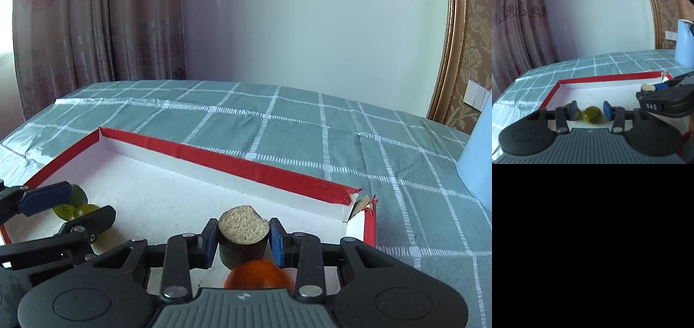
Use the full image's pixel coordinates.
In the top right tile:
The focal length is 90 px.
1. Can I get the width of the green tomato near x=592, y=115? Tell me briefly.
Somewhere near 0.033m.
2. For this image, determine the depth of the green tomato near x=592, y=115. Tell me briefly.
Close to 0.153m.
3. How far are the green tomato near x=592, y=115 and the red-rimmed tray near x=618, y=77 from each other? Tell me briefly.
~0.134m
